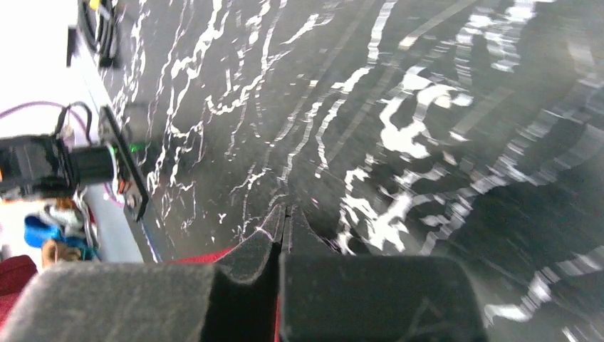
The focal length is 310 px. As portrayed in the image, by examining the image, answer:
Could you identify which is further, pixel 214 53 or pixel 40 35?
pixel 40 35

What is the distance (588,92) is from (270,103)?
17.2 centimetres

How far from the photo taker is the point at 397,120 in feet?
0.523

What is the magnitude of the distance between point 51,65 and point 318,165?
669 millimetres

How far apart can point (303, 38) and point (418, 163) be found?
4.16 inches

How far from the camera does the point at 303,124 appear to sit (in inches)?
8.07

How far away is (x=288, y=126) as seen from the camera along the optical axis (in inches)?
8.47

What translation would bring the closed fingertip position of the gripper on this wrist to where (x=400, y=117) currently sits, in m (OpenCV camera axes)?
(0.058, -0.047, 0.009)

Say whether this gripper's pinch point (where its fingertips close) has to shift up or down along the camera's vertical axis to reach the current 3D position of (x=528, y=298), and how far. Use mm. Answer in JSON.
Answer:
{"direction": "down", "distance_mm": 36}

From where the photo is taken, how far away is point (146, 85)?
376 millimetres

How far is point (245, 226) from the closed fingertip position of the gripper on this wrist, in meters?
0.133

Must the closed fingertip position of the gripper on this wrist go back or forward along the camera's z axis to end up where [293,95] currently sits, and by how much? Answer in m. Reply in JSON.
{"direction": "forward", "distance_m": 0.059}

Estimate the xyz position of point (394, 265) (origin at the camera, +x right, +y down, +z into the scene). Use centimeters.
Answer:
(1.0, 1.0, 3.4)

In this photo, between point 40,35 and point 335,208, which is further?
point 40,35

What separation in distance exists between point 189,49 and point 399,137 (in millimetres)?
227

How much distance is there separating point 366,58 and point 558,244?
0.121 metres

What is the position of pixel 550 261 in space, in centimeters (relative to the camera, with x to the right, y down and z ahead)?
(10.0, 3.5, 12.3)

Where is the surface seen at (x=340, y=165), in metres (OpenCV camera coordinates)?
(0.023, -0.005, 0.190)

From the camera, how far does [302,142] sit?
8.22 inches

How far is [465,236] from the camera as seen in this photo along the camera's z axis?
5.70 inches

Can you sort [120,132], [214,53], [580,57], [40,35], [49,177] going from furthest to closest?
[40,35] → [120,132] → [49,177] → [214,53] → [580,57]

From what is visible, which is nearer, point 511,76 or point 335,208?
point 511,76

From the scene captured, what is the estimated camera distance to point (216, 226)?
30.7cm

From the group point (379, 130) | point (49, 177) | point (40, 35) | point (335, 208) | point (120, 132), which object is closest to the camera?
point (379, 130)

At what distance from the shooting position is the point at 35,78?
1.968 feet

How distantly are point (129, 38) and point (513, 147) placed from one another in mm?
435

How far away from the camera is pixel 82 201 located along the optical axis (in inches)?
26.82
